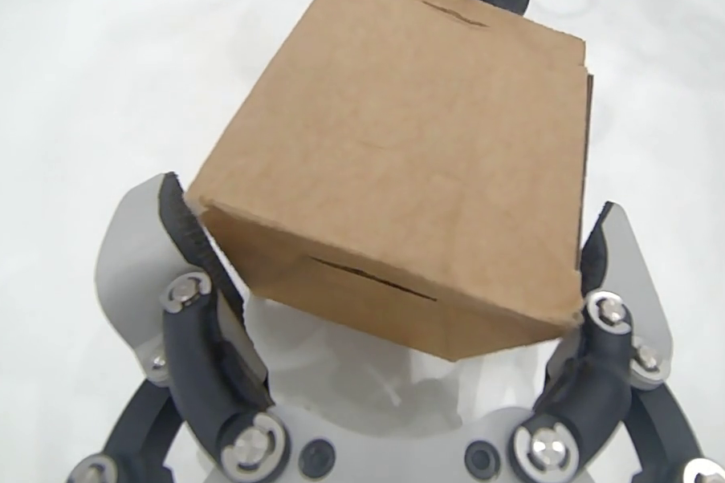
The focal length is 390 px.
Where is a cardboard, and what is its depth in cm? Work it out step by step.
Pixel: (393, 183)
Endpoints: (246, 99), (579, 230)
Span in the image = sqrt((579 - 246)**2 + (230 - 99)**2) = 358 px
Actual span ~ 8.4 cm
Depth = focal length * actual span / span in the image = 390 * 8.4 / 358 = 9.2 cm
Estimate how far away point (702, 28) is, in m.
0.300
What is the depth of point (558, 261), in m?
0.085
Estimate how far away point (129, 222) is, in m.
0.082
